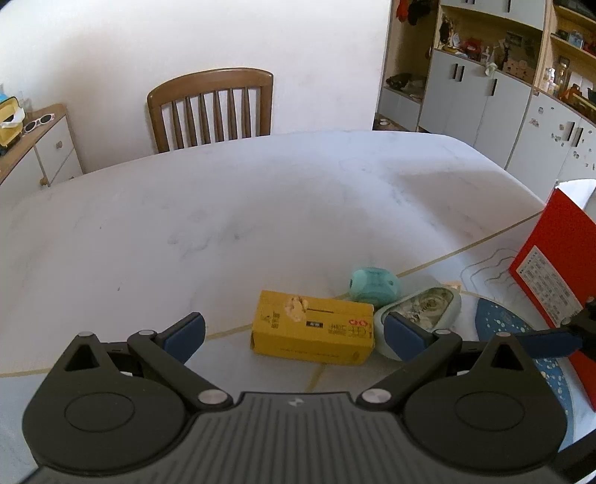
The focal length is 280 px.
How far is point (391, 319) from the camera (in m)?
0.131
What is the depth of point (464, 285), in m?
0.227
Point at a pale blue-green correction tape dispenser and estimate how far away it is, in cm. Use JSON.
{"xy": [421, 309], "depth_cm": 18.3}
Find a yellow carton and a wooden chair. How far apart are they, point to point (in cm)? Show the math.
Yellow carton: at (313, 331), depth ≈ 15.7 cm
Wooden chair: at (217, 81), depth ≈ 82.7 cm
Offset in the image plane ≈ 69.2 cm
Depth offset = 82.7 - 15.7 = 67.0 cm
Distance = sqrt(offset in the image plane^2 + depth offset^2) = sqrt(69.2^2 + 67.0^2) = 96.3 cm
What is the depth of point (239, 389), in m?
0.158
